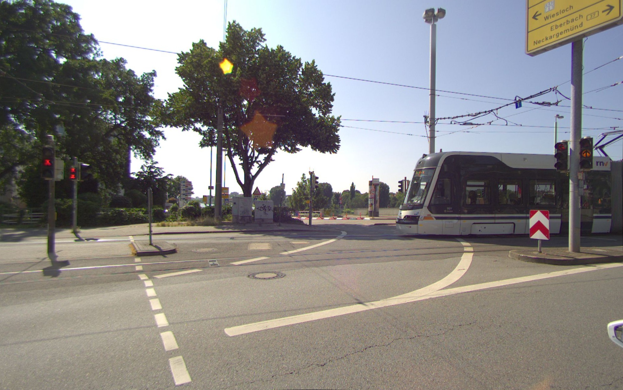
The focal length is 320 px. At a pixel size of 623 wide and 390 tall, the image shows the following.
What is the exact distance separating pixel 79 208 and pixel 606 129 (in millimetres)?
28709

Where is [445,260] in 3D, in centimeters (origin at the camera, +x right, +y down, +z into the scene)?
(324, 148, 785)

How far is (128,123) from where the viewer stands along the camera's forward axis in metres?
34.6

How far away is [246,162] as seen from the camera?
83.2 feet

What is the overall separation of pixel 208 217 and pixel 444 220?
42.6 feet

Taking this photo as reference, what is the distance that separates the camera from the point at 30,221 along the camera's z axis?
51.9 ft

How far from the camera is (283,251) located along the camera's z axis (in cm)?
914

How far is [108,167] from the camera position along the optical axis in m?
36.4

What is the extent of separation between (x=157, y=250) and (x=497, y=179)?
13525 millimetres

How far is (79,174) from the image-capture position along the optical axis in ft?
47.2

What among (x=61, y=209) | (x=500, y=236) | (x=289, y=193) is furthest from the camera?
(x=289, y=193)

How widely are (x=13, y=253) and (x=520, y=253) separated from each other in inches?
515

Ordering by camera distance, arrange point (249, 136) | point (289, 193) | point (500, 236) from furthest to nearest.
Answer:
point (289, 193), point (249, 136), point (500, 236)

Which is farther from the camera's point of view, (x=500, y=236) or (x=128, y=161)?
(x=128, y=161)

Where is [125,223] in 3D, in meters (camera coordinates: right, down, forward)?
(-9.81, 1.30, 16.59)

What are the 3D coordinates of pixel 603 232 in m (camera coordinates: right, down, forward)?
(13.42, 1.55, 14.80)

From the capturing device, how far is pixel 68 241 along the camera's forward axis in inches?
421

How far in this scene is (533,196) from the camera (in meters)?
14.5

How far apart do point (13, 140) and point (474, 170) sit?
51541 millimetres

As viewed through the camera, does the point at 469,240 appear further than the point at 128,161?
No

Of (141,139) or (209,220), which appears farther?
(141,139)

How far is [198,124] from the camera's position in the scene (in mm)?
26777

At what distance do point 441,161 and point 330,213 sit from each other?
39.6 m
